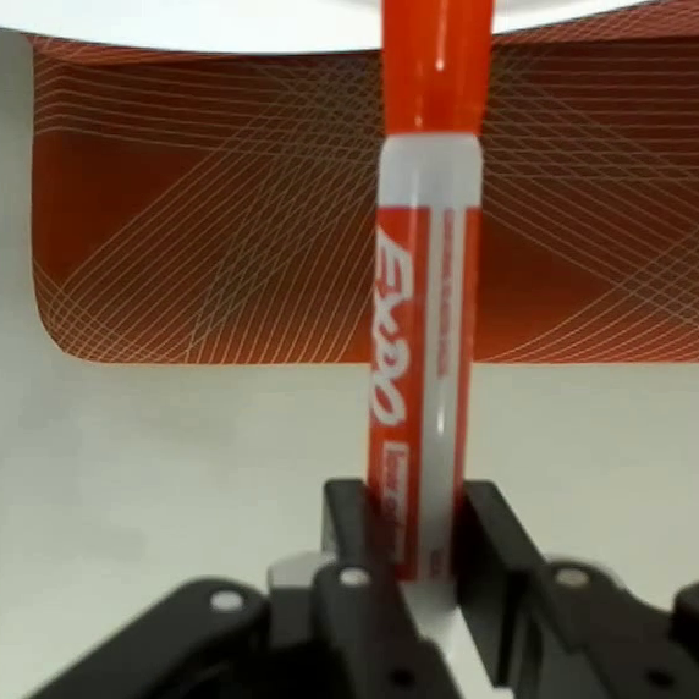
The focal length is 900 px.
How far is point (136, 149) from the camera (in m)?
1.048
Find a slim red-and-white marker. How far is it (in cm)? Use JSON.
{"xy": [452, 72], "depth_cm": 14.0}
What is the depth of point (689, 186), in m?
0.964
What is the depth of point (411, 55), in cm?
14.1
